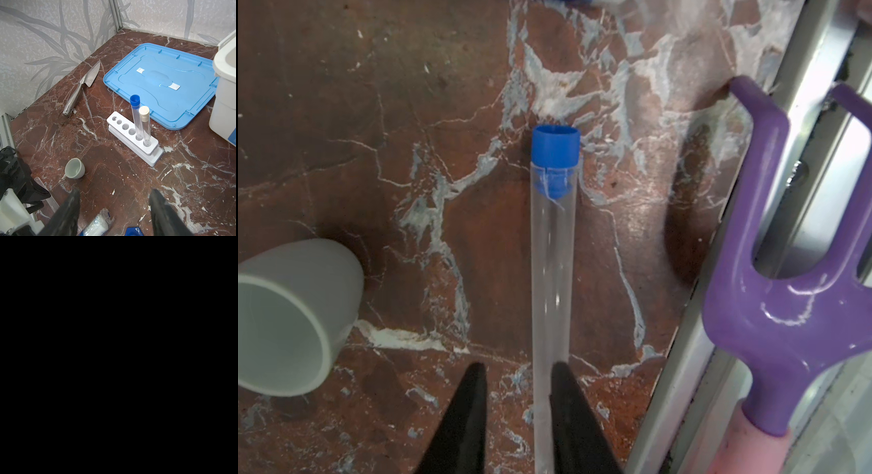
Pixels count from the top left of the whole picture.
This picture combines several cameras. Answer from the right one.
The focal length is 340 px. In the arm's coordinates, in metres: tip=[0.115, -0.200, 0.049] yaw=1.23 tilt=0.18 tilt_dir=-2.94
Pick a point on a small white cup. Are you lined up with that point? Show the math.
Small white cup: at (270, 323)
Spot straight below the gripper: (527, 287)
Gap right in the image ≈ -0.088 m
Gap up in the image ≈ -0.001 m
Image right, in the arm's axes = (cos(yaw), sin(yaw)) = (cos(1.23), sin(1.23)) = (0.334, 0.942)
Image up, in the arm's axes = (-sin(yaw), cos(yaw)) = (-0.942, 0.334)
Move = gap right * image right + gap up * image up = -0.088 * (0.334, 0.942) + (-0.001) * (-0.942, 0.334) = (-0.028, -0.083) m
New position = tip + move = (0.115, -0.200) + (-0.028, -0.083) = (0.087, -0.283) m
Length of the move = sqrt((-0.028)^2 + (-0.083)^2) = 0.088 m
Lined up (within 0.02 m)? 0.088 >= 0.02, so no
